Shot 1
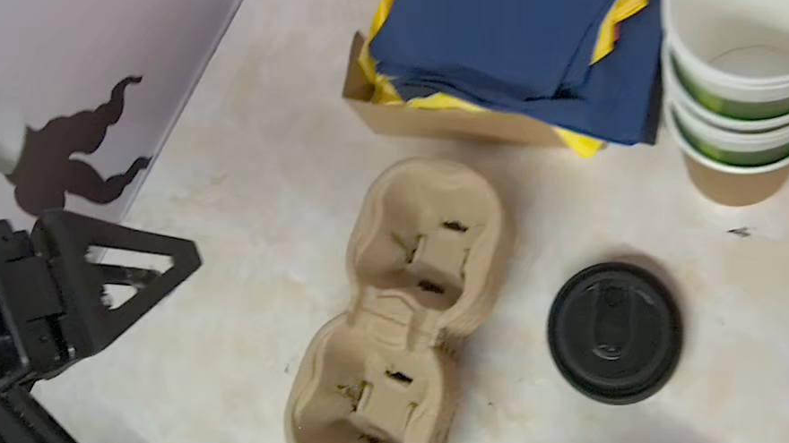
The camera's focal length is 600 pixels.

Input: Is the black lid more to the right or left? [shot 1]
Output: right
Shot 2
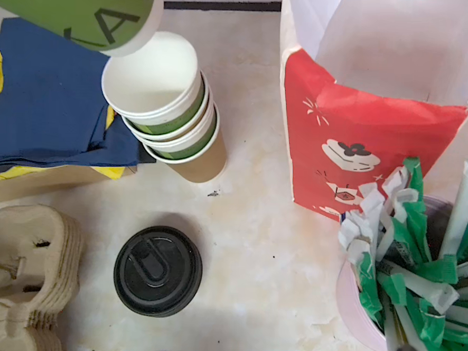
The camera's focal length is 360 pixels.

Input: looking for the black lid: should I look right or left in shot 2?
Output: left
